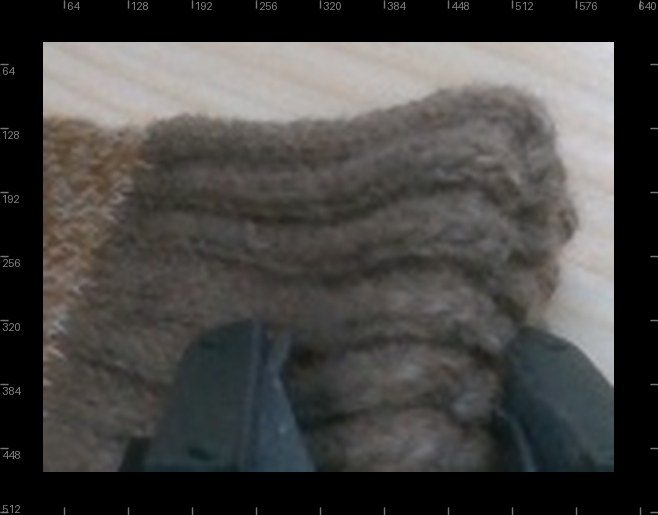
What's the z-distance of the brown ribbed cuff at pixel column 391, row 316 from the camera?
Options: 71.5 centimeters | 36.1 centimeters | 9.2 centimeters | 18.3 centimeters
9.2 centimeters
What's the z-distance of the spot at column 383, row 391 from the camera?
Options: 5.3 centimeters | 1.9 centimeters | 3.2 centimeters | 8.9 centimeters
8.9 centimeters
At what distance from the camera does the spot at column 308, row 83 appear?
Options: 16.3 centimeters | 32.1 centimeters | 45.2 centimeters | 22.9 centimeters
16.3 centimeters
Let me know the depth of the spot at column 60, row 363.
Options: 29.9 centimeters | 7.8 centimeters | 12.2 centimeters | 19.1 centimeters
12.2 centimeters
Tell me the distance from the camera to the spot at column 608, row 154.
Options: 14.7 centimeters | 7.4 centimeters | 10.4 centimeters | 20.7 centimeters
14.7 centimeters
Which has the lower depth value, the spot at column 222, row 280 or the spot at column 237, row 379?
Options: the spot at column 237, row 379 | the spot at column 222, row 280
the spot at column 237, row 379
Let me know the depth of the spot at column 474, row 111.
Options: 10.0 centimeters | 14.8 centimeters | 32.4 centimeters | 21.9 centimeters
10.0 centimeters
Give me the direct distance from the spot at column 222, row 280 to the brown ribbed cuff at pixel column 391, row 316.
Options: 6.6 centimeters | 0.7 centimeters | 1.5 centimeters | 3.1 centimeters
3.1 centimeters
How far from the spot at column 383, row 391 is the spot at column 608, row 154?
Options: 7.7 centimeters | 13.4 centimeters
7.7 centimeters
